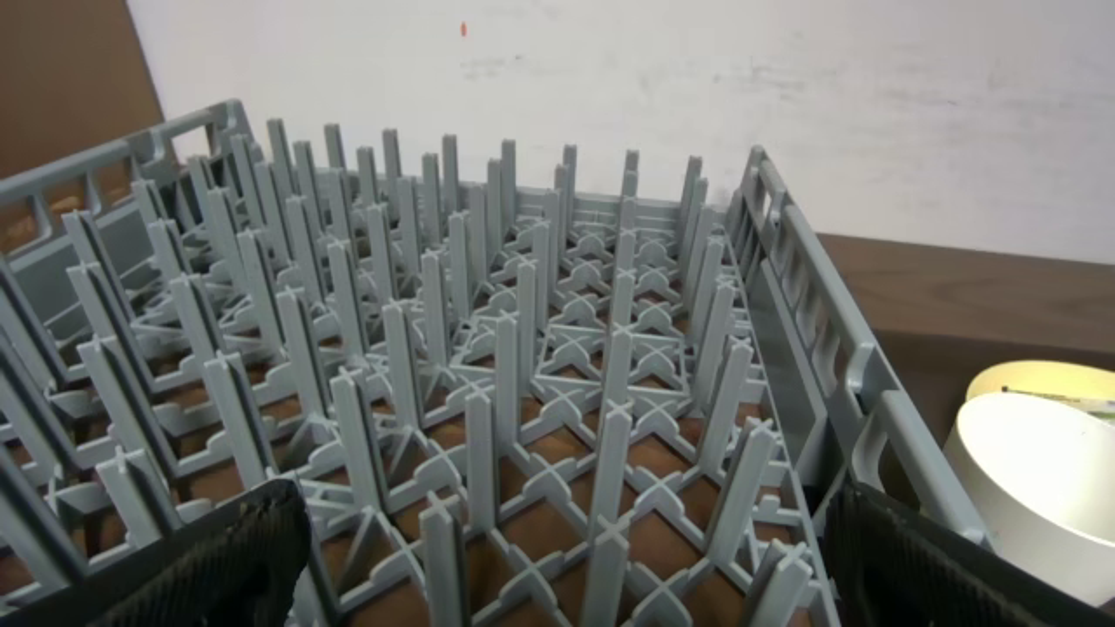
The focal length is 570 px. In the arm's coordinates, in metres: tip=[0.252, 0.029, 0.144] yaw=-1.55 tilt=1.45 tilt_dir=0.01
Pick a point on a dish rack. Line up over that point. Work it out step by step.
Dish rack: pixel (478, 371)
Where the gripper would land: below the image
Offset right in the image ≈ -0.041 m
Offset up in the image ≈ 0.210 m
Image right, in the arm's axes = (cos(yaw), sin(yaw)) = (cos(-1.55), sin(-1.55)) = (0.021, -1.000)
Image up, in the arm's axes = (-sin(yaw), cos(yaw)) = (1.000, 0.021)
Move = offset right × image right + offset up × image up = -0.041 × (0.021, -1.000) + 0.210 × (1.000, 0.021) = (0.209, 0.045) m
Goal = tip + move = (0.252, 0.029) + (0.209, 0.045) = (0.461, 0.074) m
Distance to move = √(0.209² + 0.045²) = 0.214 m
Lined up before the move (within 0.02 m)? 0.214 ≥ 0.02, so no
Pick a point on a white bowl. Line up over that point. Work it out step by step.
White bowl: pixel (1028, 446)
Where the gripper would land: below the image
Offset right in the image ≈ 0.290 m
Offset up in the image ≈ 0.176 m
Image right, in the arm's axes = (cos(yaw), sin(yaw)) = (cos(-1.55), sin(-1.55)) = (0.021, -1.000)
Image up, in the arm's axes = (-sin(yaw), cos(yaw)) = (1.000, 0.021)
Move = offset right × image right + offset up × image up = 0.290 × (0.021, -1.000) + 0.176 × (1.000, 0.021) = (0.182, -0.286) m
Goal = tip + move = (0.252, 0.029) + (0.182, -0.286) = (0.434, -0.257) m
Distance to move = √(0.182² + (-0.286)²) = 0.339 m
Lined up before the move (within 0.02 m)? 0.339 ≥ 0.02, so no
